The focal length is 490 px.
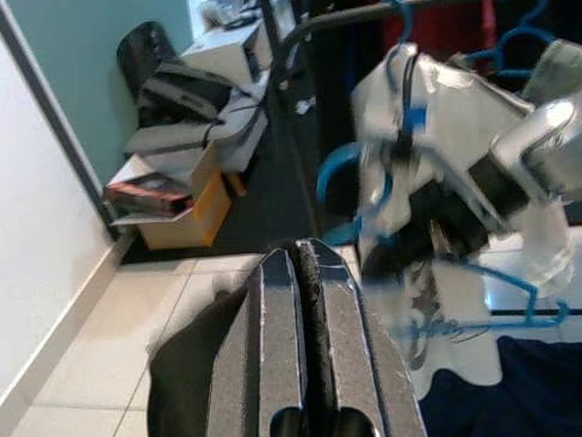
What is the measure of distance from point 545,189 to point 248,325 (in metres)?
0.356

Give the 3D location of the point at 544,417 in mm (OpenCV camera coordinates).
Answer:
(454, 356, 904)

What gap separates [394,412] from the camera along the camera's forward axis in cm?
6.9

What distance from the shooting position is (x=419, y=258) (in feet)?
1.414

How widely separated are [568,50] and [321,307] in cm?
62.7

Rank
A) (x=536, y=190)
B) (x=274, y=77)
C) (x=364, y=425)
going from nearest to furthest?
1. (x=364, y=425)
2. (x=536, y=190)
3. (x=274, y=77)

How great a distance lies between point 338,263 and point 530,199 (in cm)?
34.1

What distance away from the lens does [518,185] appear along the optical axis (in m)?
0.375

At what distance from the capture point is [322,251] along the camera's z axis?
96mm

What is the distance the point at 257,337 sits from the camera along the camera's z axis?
0.076m

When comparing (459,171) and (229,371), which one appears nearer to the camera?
(229,371)

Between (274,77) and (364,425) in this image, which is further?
(274,77)

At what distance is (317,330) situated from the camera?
79 millimetres

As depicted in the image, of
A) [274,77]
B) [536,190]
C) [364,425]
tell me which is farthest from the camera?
[274,77]

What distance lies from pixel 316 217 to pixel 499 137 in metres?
0.442

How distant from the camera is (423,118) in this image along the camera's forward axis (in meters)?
0.396

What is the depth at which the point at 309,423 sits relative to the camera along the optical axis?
72 mm

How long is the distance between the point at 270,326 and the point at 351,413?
18 mm

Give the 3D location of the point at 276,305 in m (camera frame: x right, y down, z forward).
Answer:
(-0.003, 0.014, 0.082)

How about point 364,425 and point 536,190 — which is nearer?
point 364,425

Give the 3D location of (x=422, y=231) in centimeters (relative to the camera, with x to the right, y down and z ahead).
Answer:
(11.2, 1.0, 41.8)

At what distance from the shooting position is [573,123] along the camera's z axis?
0.342 metres

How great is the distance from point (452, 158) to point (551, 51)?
312 mm
